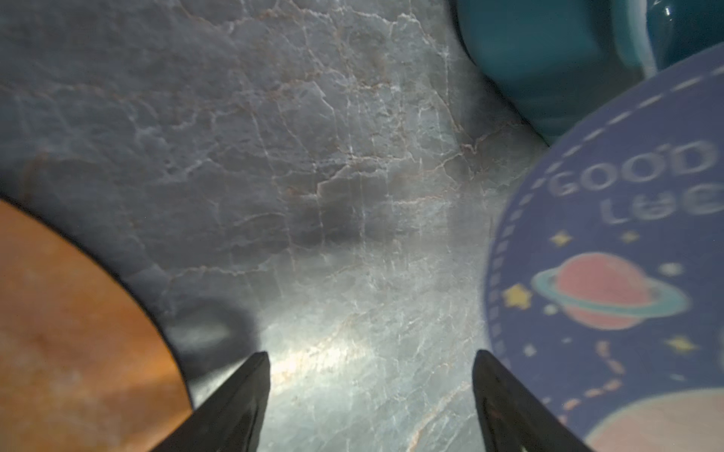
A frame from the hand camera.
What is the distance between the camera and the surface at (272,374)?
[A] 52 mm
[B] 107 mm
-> [B] 107 mm
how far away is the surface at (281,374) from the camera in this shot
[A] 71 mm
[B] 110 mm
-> [B] 110 mm
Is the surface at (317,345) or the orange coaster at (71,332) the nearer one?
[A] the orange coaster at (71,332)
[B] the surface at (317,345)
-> [A] the orange coaster at (71,332)
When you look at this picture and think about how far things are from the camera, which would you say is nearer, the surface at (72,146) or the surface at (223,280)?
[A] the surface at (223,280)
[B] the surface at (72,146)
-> [B] the surface at (72,146)
